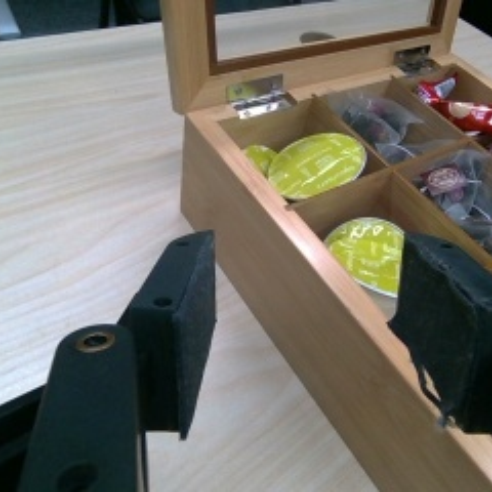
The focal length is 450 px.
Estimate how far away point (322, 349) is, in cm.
19.9
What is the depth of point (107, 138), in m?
0.319
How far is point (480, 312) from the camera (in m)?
0.073
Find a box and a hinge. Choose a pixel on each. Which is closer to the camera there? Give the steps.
Box: at (322, 316), depth ≈ 19.0 cm
Hinge: at (257, 97), depth ≈ 25.4 cm
Depths: 19.0 < 25.4
Answer: box
